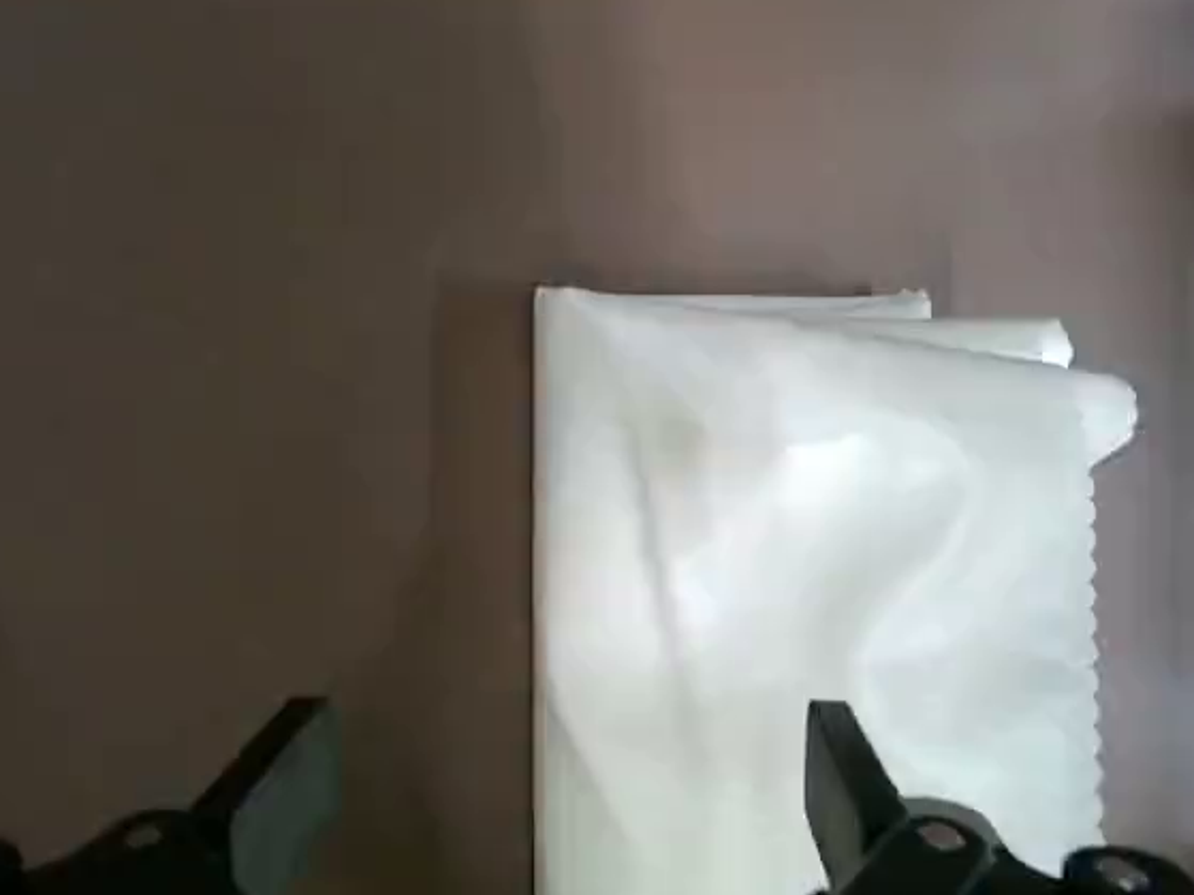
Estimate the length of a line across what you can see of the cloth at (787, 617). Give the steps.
Real size ≈ 15.7 cm
Opposite edges: (535, 617), (1094, 617)
Size in the image = 1094 - 535 = 559 px
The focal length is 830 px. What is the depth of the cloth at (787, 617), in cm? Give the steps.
Distance from the camera = focal length · real size / size in the image = 830 · 15.7 / 559 = 23.3 cm
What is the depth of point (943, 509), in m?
0.219
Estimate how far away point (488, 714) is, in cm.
24.1
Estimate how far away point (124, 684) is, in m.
0.184
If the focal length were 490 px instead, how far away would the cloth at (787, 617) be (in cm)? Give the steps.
Distance from the camera = focal length · real size / size in the image = 490 · 15.7 / 559 = 13.8 cm
